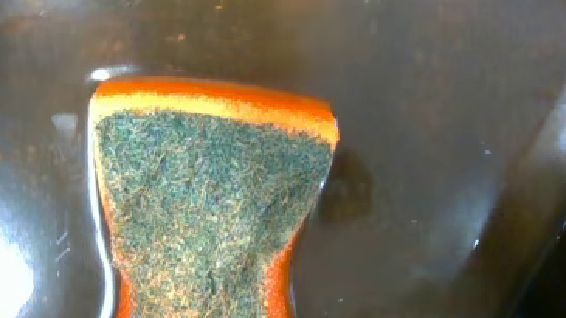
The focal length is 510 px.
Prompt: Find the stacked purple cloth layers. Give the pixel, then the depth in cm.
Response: I can't tell, because I don't see any stacked purple cloth layers.

